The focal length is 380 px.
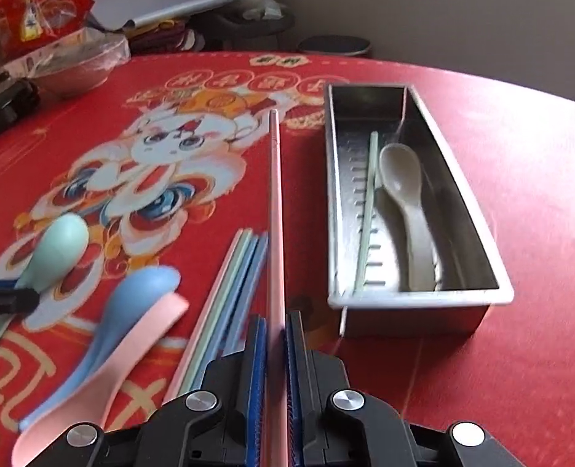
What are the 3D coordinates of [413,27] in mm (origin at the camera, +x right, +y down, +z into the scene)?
(424, -681, 1084)

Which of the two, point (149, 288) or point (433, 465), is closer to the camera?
point (433, 465)

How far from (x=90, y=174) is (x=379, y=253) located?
0.998ft

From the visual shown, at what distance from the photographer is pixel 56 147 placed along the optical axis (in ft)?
1.408

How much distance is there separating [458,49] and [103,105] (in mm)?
1097

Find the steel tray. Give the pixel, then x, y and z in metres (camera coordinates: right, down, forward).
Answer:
[484,251], at (0.112, 0.010, 0.195)

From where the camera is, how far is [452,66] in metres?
1.113

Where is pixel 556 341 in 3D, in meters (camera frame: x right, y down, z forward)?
(0.168, 0.066, 0.186)

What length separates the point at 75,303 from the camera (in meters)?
0.237

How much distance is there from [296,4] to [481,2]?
2.114 feet

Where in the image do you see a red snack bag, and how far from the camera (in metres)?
(35, 5), 0.612 metres

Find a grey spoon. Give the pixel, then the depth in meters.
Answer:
(406, 208), 0.255 meters

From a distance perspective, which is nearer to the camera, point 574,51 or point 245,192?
point 245,192

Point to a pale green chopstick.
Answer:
(366, 217)

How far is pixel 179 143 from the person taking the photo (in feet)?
1.290

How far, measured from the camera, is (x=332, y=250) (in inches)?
7.97

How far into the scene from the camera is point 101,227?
297 millimetres

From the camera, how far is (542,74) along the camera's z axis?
984 mm

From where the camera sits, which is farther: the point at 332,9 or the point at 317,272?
the point at 332,9

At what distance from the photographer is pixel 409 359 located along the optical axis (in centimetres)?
19.4

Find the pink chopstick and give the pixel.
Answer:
(278, 260)

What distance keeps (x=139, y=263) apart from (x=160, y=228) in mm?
38
